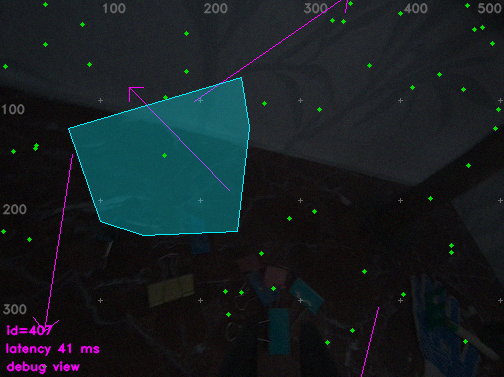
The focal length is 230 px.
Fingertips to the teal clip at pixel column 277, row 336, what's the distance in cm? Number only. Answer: 23.3
